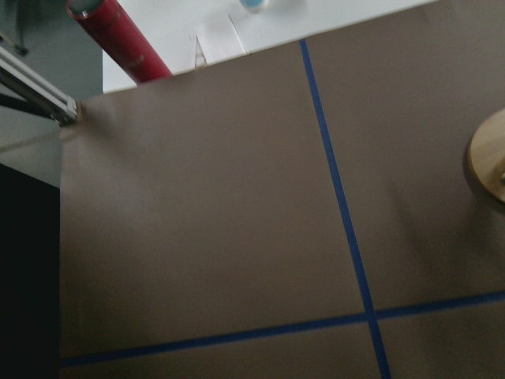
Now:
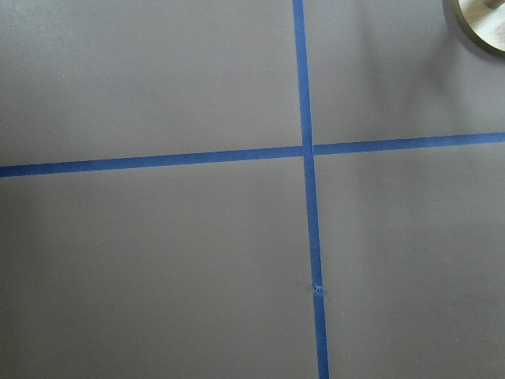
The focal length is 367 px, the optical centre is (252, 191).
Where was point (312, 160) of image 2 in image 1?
[376, 324]
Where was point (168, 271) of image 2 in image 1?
out of view
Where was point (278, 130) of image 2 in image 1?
[342, 301]
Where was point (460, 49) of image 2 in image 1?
[493, 214]
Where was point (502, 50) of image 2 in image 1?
out of view
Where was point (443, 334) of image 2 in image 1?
out of view
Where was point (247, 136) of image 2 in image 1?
[317, 308]
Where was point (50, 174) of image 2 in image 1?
[169, 352]
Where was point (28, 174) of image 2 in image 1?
[153, 353]
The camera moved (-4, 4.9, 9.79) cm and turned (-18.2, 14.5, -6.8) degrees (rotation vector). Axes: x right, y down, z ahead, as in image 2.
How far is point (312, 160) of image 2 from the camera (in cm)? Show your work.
Match in image 1: (376, 324)
Lens distortion: small
Without the rotation = (376, 324) rotated by (18.2, -14.5, 6.8) degrees = (266, 206)
Parallax in x = 266 - 312 = -46 px
Pixels from centre = 266 - 252 = 14 px
Depth = (focal length × move right - pixels from centre × move ahead) / parallax = (367 × (-4) - 14 × 9.79) / (-46) = (-1468 - 137.06) / (-46) = -1605.06 / (-46) = 34.9 cm
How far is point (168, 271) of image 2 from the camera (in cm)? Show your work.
Match in image 1: out of view, so can't triangulate
Depth by eye ≈ 34.9 cm
